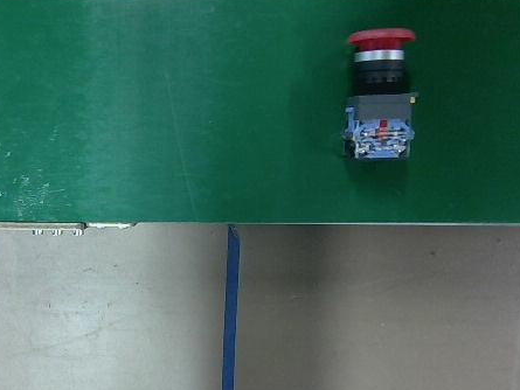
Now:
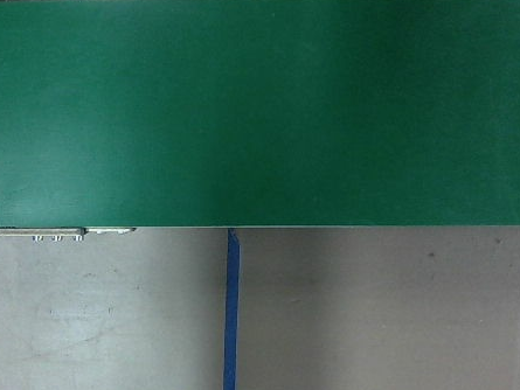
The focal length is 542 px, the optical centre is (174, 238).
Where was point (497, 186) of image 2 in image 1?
[499, 185]
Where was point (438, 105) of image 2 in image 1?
[441, 103]
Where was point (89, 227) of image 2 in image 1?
[89, 221]
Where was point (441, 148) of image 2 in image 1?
[443, 147]
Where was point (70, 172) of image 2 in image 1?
[71, 166]
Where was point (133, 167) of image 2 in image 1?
[134, 162]
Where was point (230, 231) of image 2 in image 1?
[231, 228]
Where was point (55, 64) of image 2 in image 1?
[57, 57]
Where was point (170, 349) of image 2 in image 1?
[169, 345]
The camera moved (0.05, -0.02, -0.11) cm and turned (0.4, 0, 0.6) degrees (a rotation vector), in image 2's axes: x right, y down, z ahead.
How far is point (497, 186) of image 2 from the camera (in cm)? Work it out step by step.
In image 1: (499, 185)
Lens distortion: small
Corrected for the turn = (499, 185) rotated by (-0.4, 0, -0.6) degrees = (498, 185)
Disparity in x = 498 - 497 = 1 px, too small to triangulate
Depth ~ 36.2 cm
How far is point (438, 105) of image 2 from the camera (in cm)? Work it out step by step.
In image 1: (441, 103)
Lens distortion: small
Corrected for the turn = (441, 103) rotated by (-0.4, 0, -0.6) degrees = (439, 104)
Disparity in x = 439 - 438 = 1 px, too small to triangulate
Depth ~ 35.7 cm
